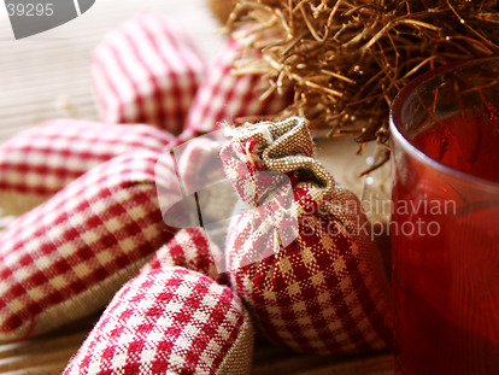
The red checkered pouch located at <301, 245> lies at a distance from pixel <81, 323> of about 8.0 cm.
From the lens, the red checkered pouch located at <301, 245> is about 23.2 cm away.
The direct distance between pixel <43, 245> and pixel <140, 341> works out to 6.4 cm.
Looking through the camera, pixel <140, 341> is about 21.8 cm away.
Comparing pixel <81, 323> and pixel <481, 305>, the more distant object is pixel <81, 323>.
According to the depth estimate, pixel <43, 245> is 26.8 cm from the camera.
